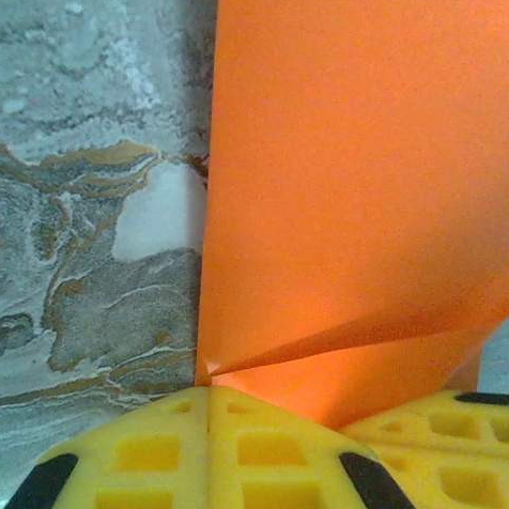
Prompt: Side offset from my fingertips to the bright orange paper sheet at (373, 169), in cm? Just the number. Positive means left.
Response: -3.4

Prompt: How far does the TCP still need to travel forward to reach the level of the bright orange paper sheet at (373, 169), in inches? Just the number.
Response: 0.7

